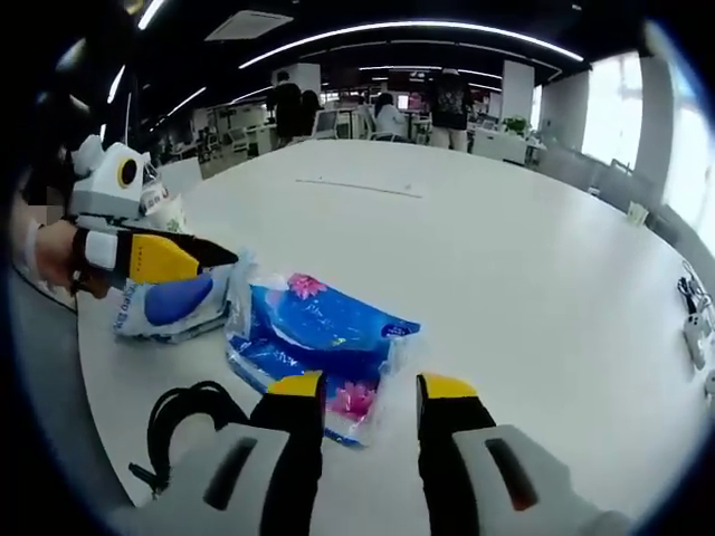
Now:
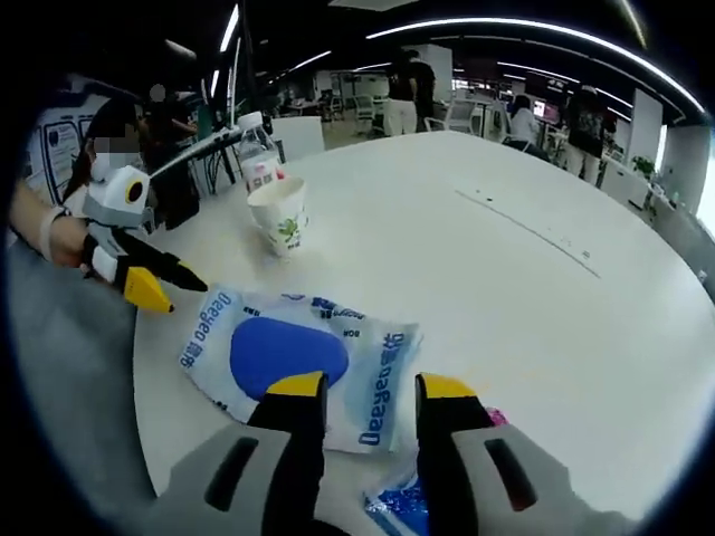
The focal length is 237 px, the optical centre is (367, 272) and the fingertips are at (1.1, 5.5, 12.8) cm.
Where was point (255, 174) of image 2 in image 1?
[148, 197]
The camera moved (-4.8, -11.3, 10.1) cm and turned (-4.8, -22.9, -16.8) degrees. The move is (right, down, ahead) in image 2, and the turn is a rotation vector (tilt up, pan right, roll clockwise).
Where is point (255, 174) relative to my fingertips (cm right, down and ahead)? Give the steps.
Match in image 1: (148, 197)
Lens distortion: too large to triangulate
Depth by eye ≈ 25.4 cm
Right of the camera ≈ -14.0 cm
Down from the camera ≈ -12.2 cm
Offset = (right, down, depth) - fingertips = (-14.0, -12.2, 25.4) - (1.1, 5.5, 12.8) = (-15.1, -17.7, 12.6) cm
Would the fingertips close on that exact spot? no
